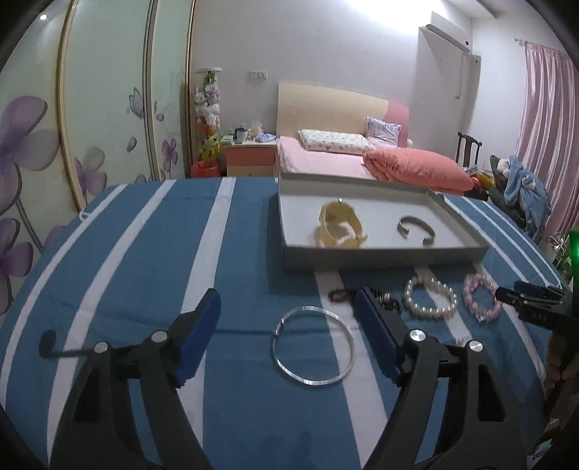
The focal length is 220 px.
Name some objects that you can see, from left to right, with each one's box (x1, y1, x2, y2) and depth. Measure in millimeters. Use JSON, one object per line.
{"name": "red nightstand", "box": [221, 141, 276, 176], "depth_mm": 1876}
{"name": "gray shallow box", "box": [278, 173, 489, 270], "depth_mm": 378}
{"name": "white patterned pillow", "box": [299, 129, 376, 155], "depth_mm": 1734}
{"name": "yellow watch", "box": [319, 198, 368, 248], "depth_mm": 296}
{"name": "dark beaded bracelet", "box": [328, 288, 402, 313], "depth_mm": 209}
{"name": "white patterned pillow", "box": [366, 117, 401, 147], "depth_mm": 1994}
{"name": "silver bangle", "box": [397, 215, 436, 246], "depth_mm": 309}
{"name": "white pearl bracelet", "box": [404, 276, 458, 320], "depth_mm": 223}

